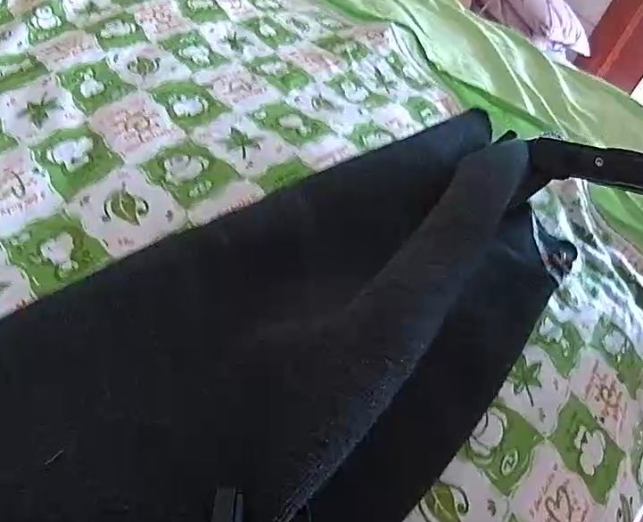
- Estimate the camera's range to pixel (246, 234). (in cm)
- 21.4 cm
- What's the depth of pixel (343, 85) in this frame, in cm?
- 39.0 cm
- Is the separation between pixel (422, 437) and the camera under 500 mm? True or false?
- true
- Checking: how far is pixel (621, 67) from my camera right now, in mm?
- 1620 mm
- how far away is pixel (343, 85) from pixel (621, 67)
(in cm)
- 169.8 cm
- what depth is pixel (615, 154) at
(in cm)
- 26.6 cm
